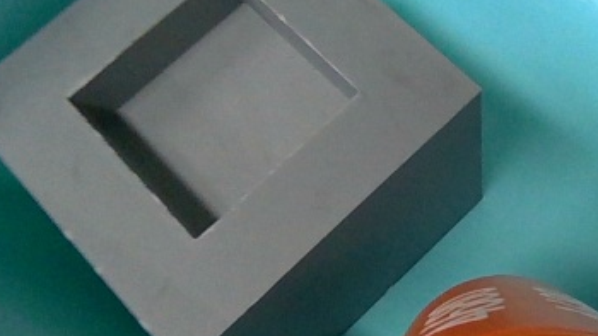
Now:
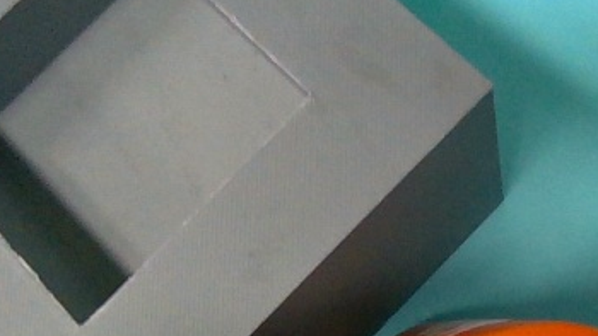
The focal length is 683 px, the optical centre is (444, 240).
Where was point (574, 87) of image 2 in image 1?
[538, 115]
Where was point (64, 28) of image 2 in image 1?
[177, 46]
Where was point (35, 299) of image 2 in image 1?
[162, 222]
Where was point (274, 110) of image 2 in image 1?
[327, 106]
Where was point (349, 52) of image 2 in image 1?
[385, 65]
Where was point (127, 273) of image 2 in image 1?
[218, 215]
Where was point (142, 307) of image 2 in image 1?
[239, 228]
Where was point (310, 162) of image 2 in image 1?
[357, 135]
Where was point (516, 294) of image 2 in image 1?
[491, 269]
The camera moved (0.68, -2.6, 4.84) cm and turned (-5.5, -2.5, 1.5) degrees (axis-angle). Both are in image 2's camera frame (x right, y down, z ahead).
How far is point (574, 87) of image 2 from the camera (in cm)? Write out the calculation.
Same point in image 1: (538, 115)
Lens distortion: small
Corrected for the turn = (538, 115) rotated by (5.5, 2.5, -1.5) degrees = (567, 42)
Shift in y = 42 - 87 = -45 px
Pixels from centre = 42 - 240 = -198 px
Depth = (focal length * move down - pixels from centre * move ahead) / shift = (683 * (-2.6) - (-198) * 4.84) / (-45) = (-1775.8 - (-958.32)) / (-45) = -817.48 / (-45) = 18.2 cm
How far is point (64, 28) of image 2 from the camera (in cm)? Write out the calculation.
Same point in image 1: (177, 46)
Lens distortion: small
Corrected for the turn = (177, 46) rotated by (5.5, 2.5, -1.5) degrees = (197, -16)
Shift in x = 197 - 64 = 133 px
Pixels from centre = 197 - 444 = -247 px
Depth = (focal length * move right - pixels from centre * move ahead) / shift = (683 * 0.68 - (-247) * 4.84) / 133 = (464.44 - (-1195.48)) / 133 = 1659.92 / 133 = 12.5 cm
